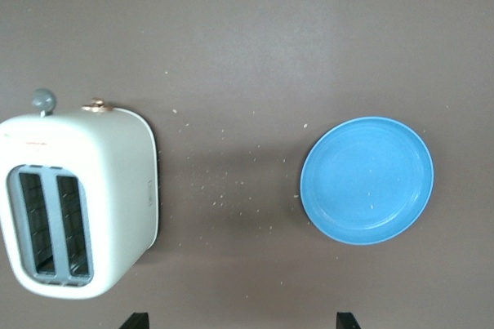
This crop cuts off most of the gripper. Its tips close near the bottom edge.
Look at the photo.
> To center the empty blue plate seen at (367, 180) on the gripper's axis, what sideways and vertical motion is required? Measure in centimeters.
right 17.1 cm, up 6.3 cm
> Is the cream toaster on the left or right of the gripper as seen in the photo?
left
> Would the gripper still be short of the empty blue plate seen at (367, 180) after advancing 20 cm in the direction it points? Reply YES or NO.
YES
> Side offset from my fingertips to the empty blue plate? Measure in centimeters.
right 17.1 cm
